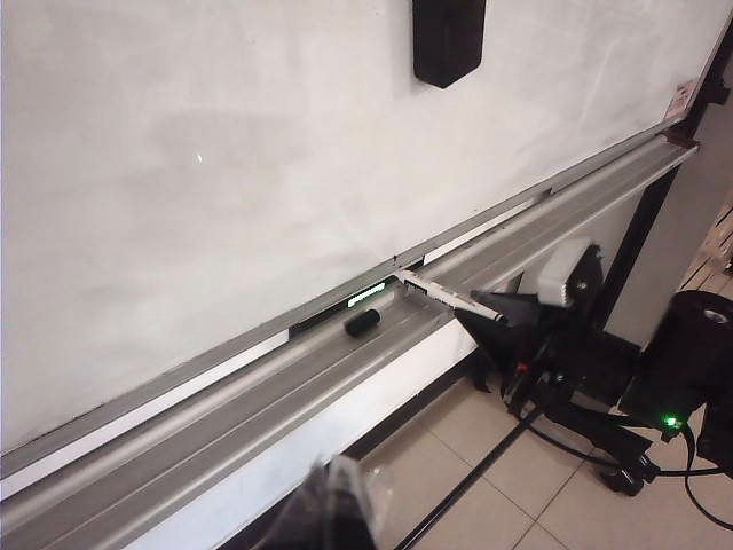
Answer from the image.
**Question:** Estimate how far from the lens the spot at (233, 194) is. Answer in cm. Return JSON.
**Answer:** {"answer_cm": 32.9}

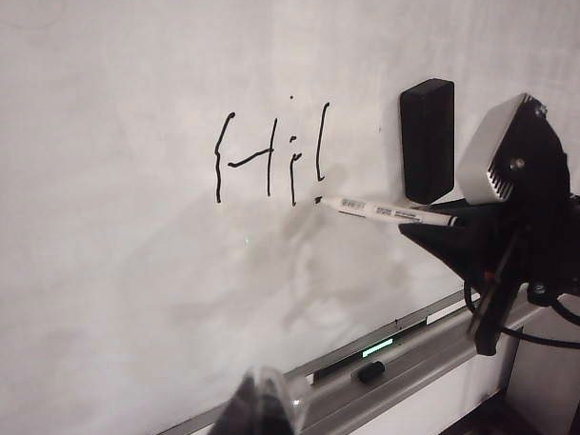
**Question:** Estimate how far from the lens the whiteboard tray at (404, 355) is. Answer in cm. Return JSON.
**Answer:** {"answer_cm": 56.1}

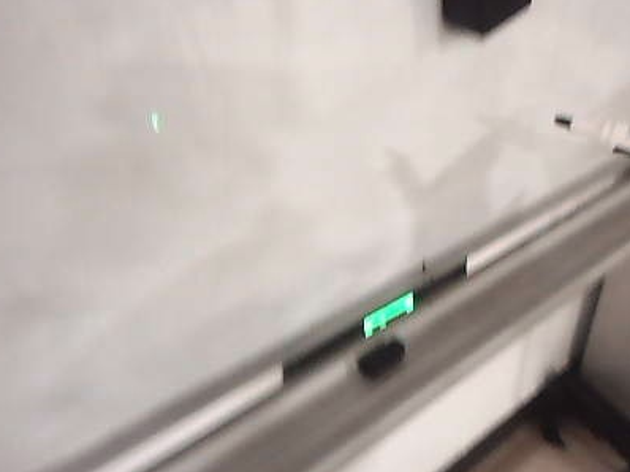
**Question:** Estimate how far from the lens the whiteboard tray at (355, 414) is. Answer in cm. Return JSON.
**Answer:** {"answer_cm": 45.2}

